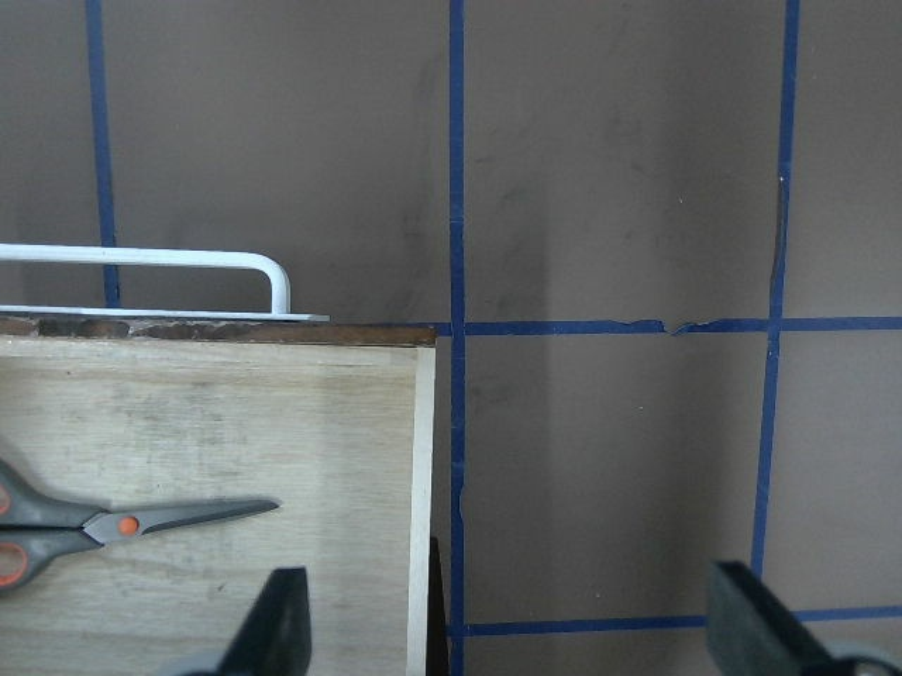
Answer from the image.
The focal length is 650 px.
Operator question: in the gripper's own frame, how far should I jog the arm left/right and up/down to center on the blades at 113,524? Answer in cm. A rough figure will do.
20 cm left / 6 cm down
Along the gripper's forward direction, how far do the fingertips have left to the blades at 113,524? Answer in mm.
189 mm
